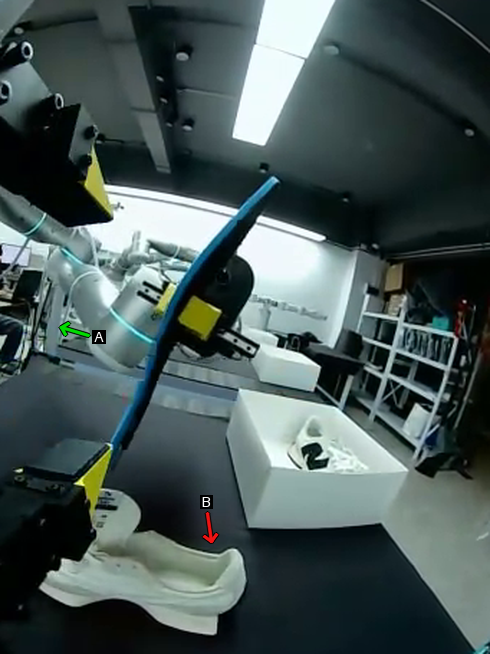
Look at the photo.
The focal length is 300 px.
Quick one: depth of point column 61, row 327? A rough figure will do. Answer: Roughly 1.9 m.
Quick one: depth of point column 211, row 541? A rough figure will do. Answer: Roughly 0.4 m.
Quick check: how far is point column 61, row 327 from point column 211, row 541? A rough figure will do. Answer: Roughly 2.0 m.
